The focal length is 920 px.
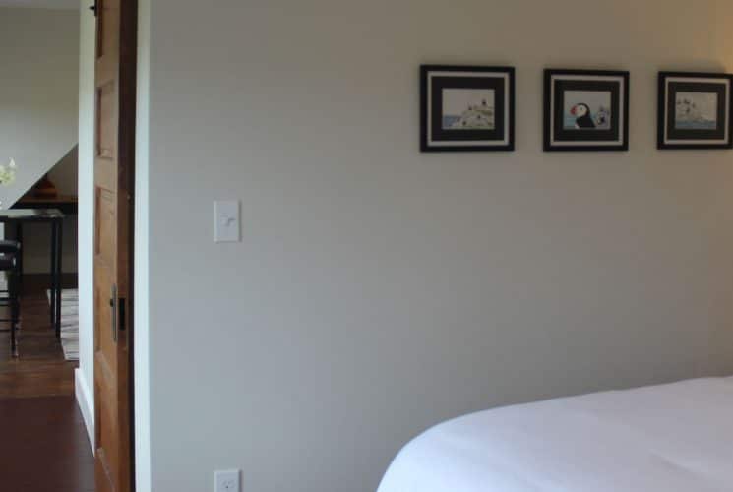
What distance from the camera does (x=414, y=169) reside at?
2.85 m

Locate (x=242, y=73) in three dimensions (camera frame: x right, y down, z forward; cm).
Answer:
(-36, -50, 263)

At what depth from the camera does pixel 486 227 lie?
2.95 metres

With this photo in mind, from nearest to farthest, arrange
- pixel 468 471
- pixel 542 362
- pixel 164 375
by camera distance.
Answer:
pixel 468 471 → pixel 164 375 → pixel 542 362

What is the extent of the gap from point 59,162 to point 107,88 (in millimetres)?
7022

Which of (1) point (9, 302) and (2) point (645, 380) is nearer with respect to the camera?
(2) point (645, 380)

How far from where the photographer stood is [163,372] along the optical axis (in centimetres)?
260

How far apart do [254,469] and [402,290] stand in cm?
71

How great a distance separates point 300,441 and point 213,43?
1.20 m

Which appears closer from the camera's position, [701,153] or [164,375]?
[164,375]

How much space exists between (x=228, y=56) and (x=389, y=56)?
497 mm

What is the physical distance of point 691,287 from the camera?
3.25 m

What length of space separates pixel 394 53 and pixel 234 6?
506 millimetres

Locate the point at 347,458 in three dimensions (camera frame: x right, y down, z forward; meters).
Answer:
(-0.06, 0.66, 2.84)

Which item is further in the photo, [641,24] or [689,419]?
[641,24]

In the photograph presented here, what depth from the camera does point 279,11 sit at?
8.72 ft

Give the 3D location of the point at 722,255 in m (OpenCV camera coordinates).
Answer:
(1.28, 0.03, 3.29)

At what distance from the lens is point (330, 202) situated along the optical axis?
2.76m

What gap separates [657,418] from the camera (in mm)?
2047

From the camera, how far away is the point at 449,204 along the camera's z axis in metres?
2.90

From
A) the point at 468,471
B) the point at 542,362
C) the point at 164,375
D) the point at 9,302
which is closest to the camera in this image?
the point at 468,471

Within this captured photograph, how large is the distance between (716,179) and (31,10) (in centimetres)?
757

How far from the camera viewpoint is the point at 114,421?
9.50ft
